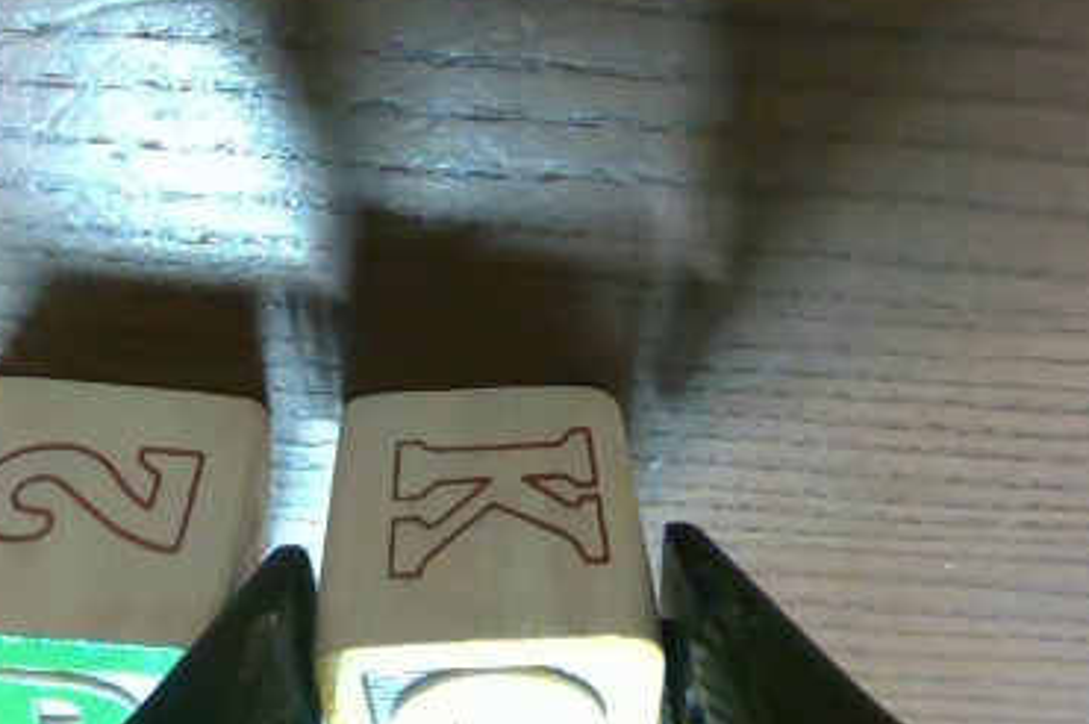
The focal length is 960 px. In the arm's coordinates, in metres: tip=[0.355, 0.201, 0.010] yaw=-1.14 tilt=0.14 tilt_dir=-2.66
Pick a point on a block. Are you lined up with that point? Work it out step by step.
Block: at (490, 654)
Where the gripper would land: (462, 619)
Gap right in the picture: about 0.002 m
Gap up in the picture: about 0.010 m, ignoring height (the point only appears below the landing spot because of the viewpoint)
Picture right, in the arm's axes = (cos(yaw), sin(yaw)) = (cos(-1.14), sin(-1.14)) = (0.418, -0.909)
Picture up, in the arm's axes = (-sin(yaw), cos(yaw)) = (0.909, 0.418)
Move = gap right * picture right + gap up * picture up = 0.002 * (0.418, -0.909) + 0.010 * (0.909, 0.418) = (0.010, 0.002) m
Goal = tip + move = (0.355, 0.201) + (0.010, 0.002) = (0.365, 0.203) m
Distance to move = sqrt(0.010^2 + 0.002^2) = 0.010 m
Lined up (within 0.02 m)? 0.010 < 0.02, so yes
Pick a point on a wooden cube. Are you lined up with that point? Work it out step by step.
Wooden cube: at (83, 534)
Where the gripper would land: (462, 619)
Gap right in the picture: about -0.035 m
Gap up in the picture: about 0.012 m
Picture right, in the arm's axes = (cos(yaw), sin(yaw)) = (cos(-1.14), sin(-1.14)) = (0.418, -0.909)
Picture up, in the arm's axes = (-sin(yaw), cos(yaw)) = (0.909, 0.418)
Move = gap right * picture right + gap up * picture up = -0.035 * (0.418, -0.909) + 0.012 * (0.909, 0.418) = (-0.004, 0.037) m
Goal = tip + move = (0.355, 0.201) + (-0.004, 0.037) = (0.351, 0.238) m
Distance to move = sqrt((-0.004)^2 + 0.037^2) = 0.037 m
Lined up (within 0.02 m)? 0.037 >= 0.02, so no
